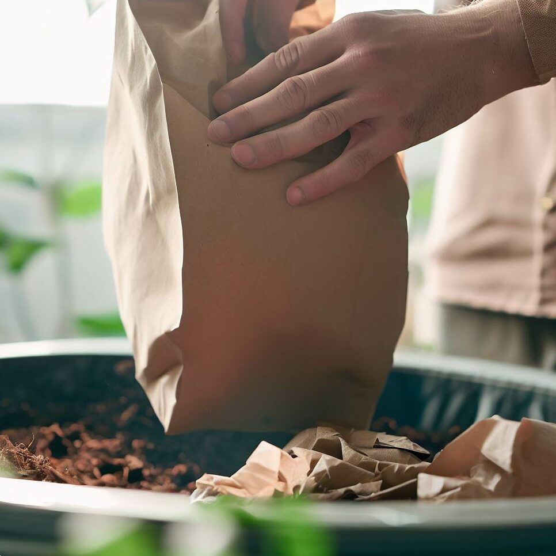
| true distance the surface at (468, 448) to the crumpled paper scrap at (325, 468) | 9.4cm |
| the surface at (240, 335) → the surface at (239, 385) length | 4.9cm |
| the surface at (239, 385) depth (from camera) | 81.9cm |
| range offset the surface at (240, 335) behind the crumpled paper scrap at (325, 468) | 12.0cm |
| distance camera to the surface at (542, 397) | 98.8cm |
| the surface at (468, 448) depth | 67.4cm |
